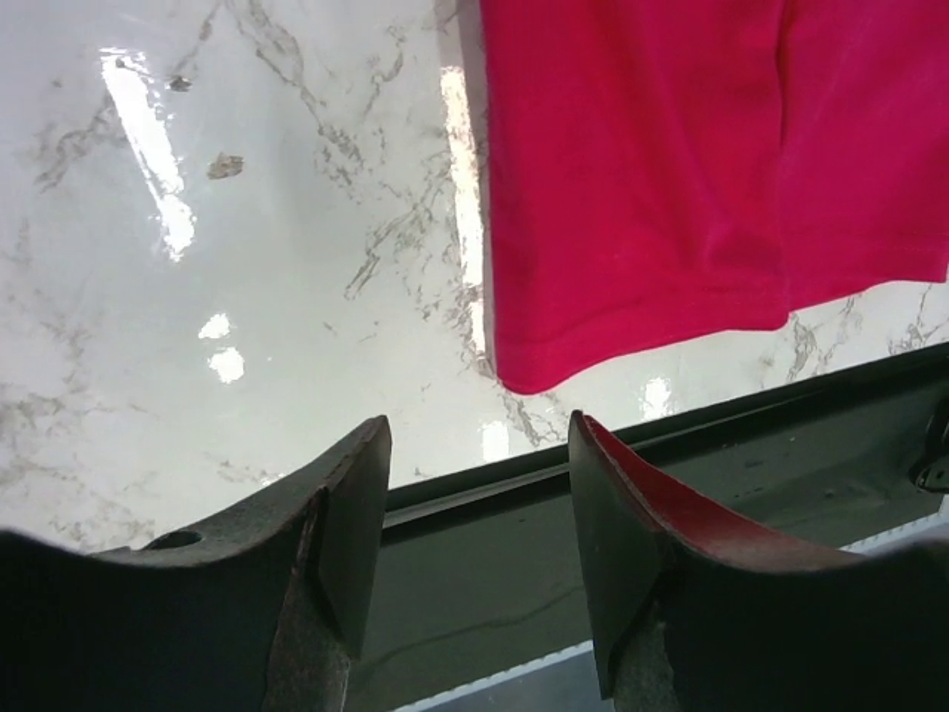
Tell me the distance from the viewpoint to the cloth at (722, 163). (in millimetres) Digits only.
209
Please say if the cloth is on the left or right of the tool.
right
